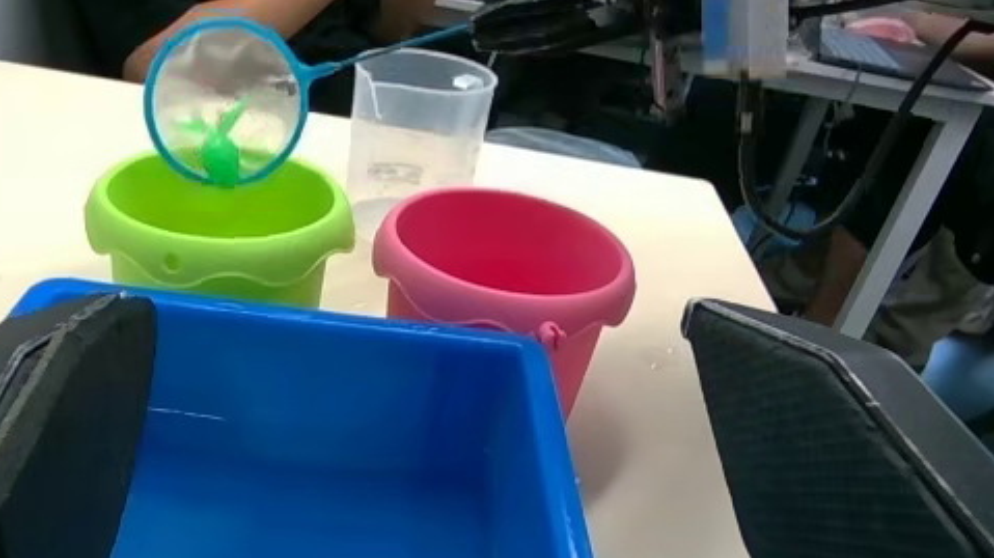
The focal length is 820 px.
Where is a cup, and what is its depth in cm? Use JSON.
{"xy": [418, 129], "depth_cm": 54.6}
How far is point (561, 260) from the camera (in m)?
0.41
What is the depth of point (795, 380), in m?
0.08
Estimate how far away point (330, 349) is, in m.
0.32
